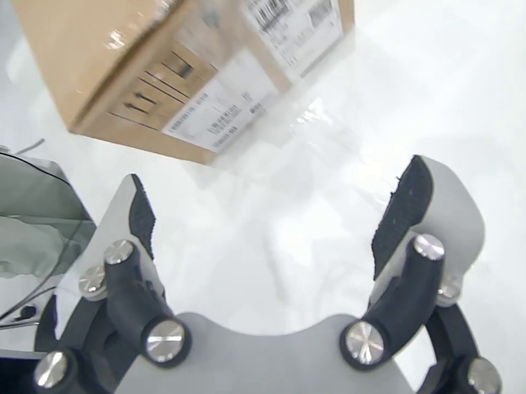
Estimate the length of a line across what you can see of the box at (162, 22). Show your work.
Physical span ≈ 30.4 cm
Opposite edges: (21, 22), (353, 22)
Apparent span = 353 - 21 = 332 px
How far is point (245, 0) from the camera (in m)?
0.178
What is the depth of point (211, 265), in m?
0.299
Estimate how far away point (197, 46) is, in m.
0.183
